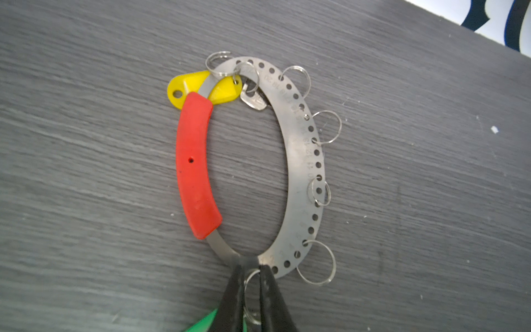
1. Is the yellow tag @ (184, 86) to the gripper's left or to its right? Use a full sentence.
To bring the tool in line with the yellow tag @ (184, 86), nudge it left.
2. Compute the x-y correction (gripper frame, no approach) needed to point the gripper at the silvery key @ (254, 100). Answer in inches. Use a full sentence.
Aligning the claw with the silvery key @ (254, 100) in the tool frame takes 0.1 inches to the right and 2.7 inches up.
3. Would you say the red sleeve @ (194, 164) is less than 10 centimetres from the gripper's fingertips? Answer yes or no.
Yes
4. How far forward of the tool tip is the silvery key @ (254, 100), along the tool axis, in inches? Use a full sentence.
The remaining forward travel before the fingers are even with the silvery key @ (254, 100) is 3.0 inches.
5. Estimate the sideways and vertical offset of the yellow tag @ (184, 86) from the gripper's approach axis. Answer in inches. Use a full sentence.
The sideways and vertical offset from the gripper's axis to the yellow tag @ (184, 86) is 1.7 inches to the left and 3.1 inches up.
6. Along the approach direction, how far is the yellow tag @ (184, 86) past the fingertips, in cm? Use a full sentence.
Depth-wise, along the approach, the yellow tag @ (184, 86) lies in front of the fingers by 6.8 centimetres.
